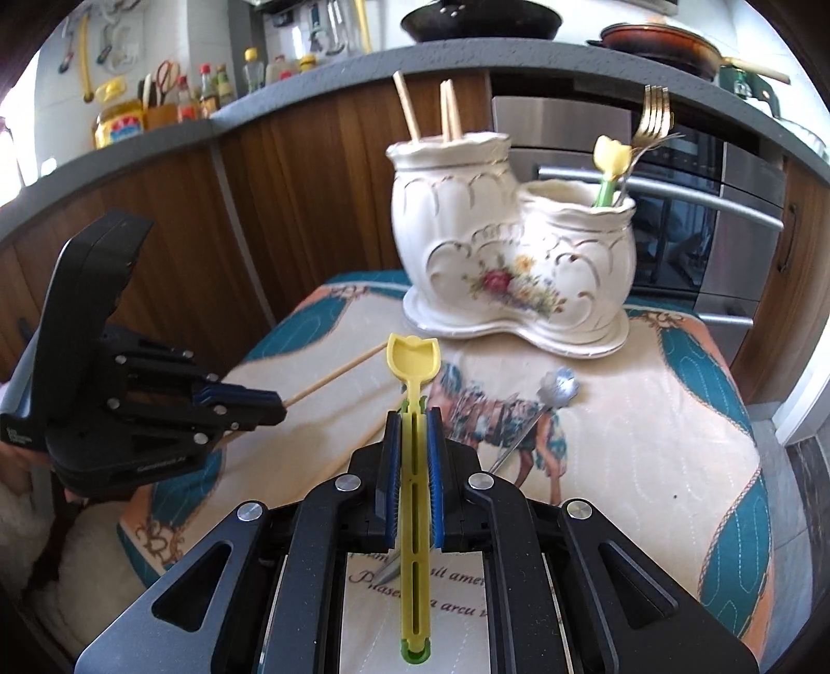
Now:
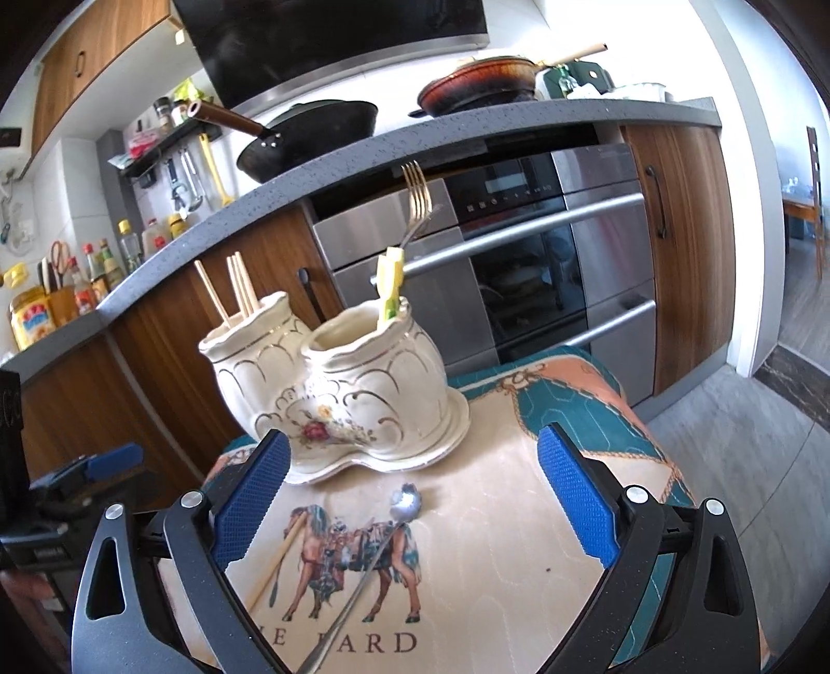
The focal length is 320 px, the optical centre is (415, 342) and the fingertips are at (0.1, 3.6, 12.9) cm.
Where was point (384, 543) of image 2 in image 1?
[530, 423]
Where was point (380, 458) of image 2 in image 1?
[542, 334]
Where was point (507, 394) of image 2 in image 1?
[652, 326]
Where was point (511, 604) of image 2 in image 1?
[644, 517]
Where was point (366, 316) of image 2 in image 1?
[575, 193]
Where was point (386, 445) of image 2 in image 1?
[563, 322]
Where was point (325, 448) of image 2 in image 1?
[489, 304]
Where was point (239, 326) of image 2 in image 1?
[463, 141]
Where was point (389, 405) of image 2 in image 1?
[598, 281]
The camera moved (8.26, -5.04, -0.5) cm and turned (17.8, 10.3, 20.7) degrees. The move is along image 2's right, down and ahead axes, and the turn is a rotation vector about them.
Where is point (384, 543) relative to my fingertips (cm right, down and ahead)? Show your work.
Same point in image 1: (530, 423)
Lens distortion: too large to triangulate
Depth by eye ~ 17.9 cm
Right of the camera ~ -2.0 cm
Down from the camera ~ 13.1 cm
From the fingertips = (right, down, depth) - fingertips = (-2.0, 13.1, 17.9) - (0.1, 3.6, 12.9) = (-2.1, 9.5, 5.0) cm
Between the fingers? no
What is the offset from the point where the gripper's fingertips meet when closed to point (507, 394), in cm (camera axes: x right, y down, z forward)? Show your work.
Same point in image 1: (652, 326)
Lens distortion: too large to triangulate
Depth by eye ~ 27.4 cm
Right of the camera ~ 8.2 cm
Down from the camera ~ 4.6 cm
From the fingertips = (right, down, depth) - fingertips = (8.2, 4.6, 27.4) - (0.1, 3.6, 12.9) = (8.1, 1.0, 14.5) cm
Between the fingers? no
